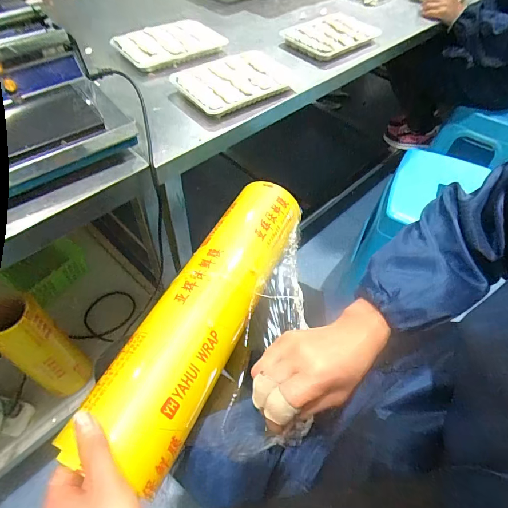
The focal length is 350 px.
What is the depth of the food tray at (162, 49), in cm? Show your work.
Edges: (110, 41), (228, 42)
True span: about 29.4 cm
Apparent span = sqrt((228 - 110)^2 + (42 - 41)^2) = 118 px
Depth = focal length * true span / apparent span = 350 * 29.4 / 118 = 87.2 cm
